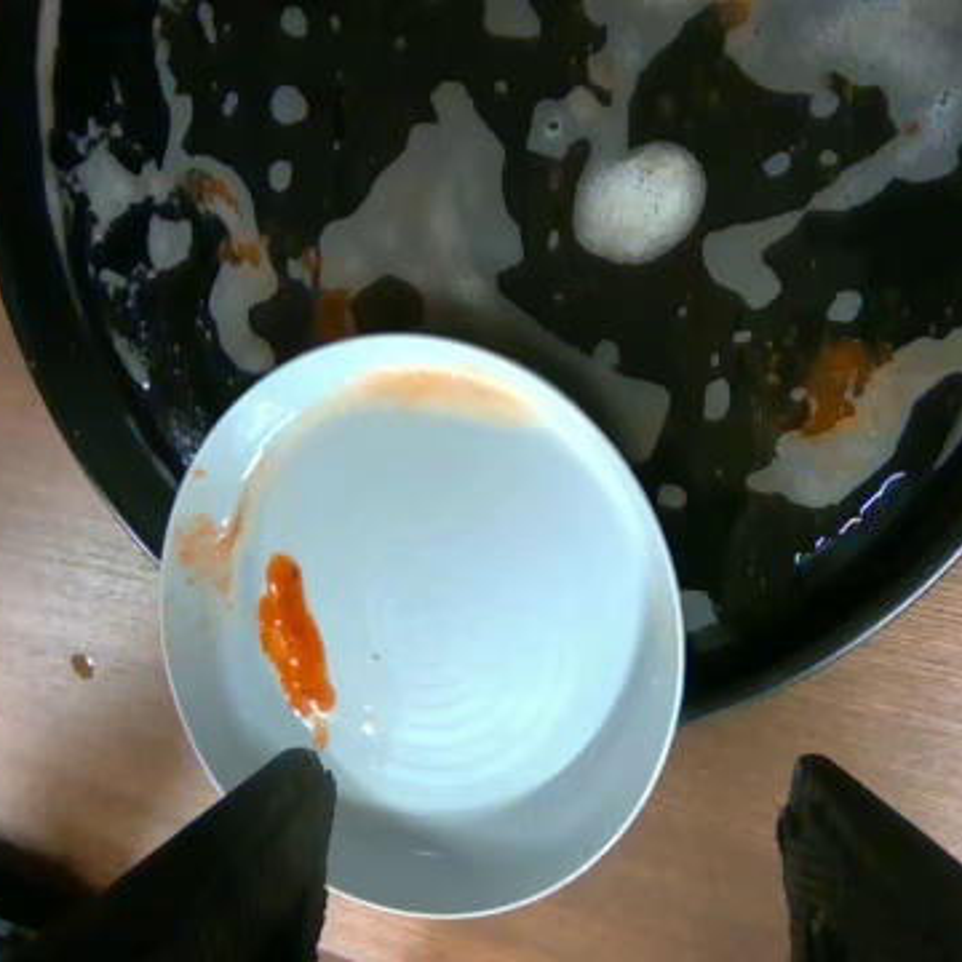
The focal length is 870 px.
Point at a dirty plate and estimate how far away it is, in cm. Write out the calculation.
Pixel: (426, 626)
Edge pixels: (212, 433), (637, 808)
Apparent span = √((637 − 212)² + (808 − 433)²) = 567 px
Real span ≈ 18.6 cm
Depth = focal length × real span / apparent span = 870 × 18.6 / 567 = 28.5 cm
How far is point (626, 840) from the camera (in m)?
0.311
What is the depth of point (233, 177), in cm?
29.5
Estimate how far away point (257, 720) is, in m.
0.313
